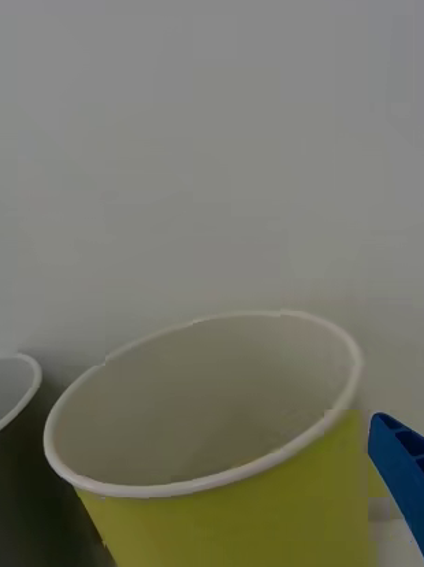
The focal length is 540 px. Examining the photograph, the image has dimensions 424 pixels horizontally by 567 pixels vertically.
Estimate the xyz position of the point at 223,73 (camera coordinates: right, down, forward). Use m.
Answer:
(0.008, -0.149, 0.381)

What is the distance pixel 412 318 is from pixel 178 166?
21.5 centimetres

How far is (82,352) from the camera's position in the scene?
487 millimetres

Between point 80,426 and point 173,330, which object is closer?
point 80,426

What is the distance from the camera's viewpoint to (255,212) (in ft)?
1.361

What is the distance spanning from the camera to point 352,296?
1.402ft

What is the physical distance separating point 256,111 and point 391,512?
1.227ft

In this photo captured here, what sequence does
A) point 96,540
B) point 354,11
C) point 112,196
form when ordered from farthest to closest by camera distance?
point 96,540
point 112,196
point 354,11

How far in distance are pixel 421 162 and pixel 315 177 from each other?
72 millimetres

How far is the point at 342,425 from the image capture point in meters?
0.286

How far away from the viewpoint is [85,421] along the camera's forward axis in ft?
1.272

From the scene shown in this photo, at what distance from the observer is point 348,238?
411 millimetres

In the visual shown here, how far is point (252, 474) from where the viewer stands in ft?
0.837

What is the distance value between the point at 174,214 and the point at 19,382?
211mm

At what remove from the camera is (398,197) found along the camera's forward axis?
0.394 m

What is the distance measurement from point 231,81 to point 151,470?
11.86 inches

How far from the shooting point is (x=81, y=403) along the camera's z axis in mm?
391

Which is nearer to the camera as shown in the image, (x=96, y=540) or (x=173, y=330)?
(x=173, y=330)

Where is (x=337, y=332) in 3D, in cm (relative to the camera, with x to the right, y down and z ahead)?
(8.3, 3.2, 36.8)

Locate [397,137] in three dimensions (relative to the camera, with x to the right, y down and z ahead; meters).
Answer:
(0.127, -0.101, 0.379)

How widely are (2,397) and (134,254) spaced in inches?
7.63

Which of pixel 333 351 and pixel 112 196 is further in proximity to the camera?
pixel 112 196

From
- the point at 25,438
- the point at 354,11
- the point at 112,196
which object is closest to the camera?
the point at 354,11
